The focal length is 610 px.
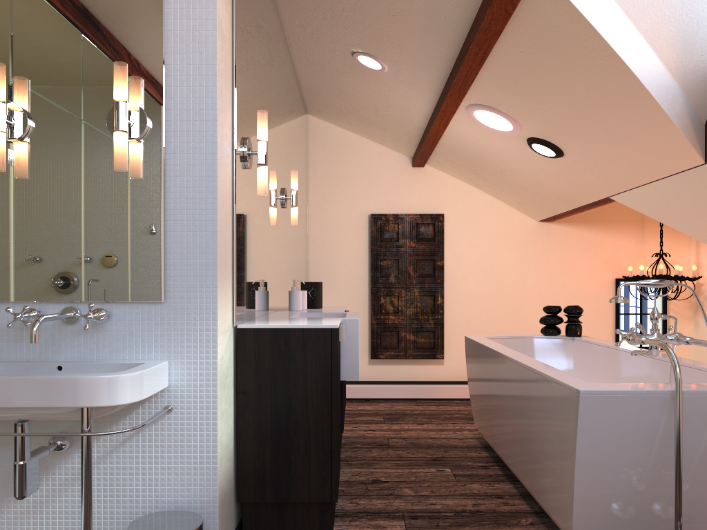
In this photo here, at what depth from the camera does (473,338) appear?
3.85 metres

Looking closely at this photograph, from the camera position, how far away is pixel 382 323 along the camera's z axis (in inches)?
211

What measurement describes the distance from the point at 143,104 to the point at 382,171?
363 centimetres

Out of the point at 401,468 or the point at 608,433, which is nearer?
the point at 608,433

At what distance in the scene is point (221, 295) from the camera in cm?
202

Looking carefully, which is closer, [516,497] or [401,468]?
[516,497]

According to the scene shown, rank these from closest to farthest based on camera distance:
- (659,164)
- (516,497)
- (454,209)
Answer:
(516,497) → (659,164) → (454,209)

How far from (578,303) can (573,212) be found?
1.02 metres

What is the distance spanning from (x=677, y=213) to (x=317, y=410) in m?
2.35

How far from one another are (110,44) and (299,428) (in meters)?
1.44

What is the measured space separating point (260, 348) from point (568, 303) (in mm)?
3915

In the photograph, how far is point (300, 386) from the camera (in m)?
2.22

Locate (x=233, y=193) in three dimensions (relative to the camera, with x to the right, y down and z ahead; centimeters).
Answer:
(-43, -35, 221)

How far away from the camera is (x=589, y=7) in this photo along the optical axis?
7.45 feet

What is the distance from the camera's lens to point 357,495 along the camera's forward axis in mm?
2908

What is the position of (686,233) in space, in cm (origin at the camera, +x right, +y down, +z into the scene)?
(185, -31, 339)

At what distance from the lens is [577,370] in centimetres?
389

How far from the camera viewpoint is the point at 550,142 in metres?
3.56

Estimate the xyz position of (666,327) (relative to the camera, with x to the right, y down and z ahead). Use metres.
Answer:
(2.76, 0.34, 5.40)

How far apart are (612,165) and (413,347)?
2.49 m

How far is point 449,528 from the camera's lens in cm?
251

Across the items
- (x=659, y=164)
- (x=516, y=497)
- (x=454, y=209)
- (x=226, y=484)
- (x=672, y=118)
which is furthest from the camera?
(x=454, y=209)

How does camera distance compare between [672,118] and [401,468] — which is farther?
[401,468]
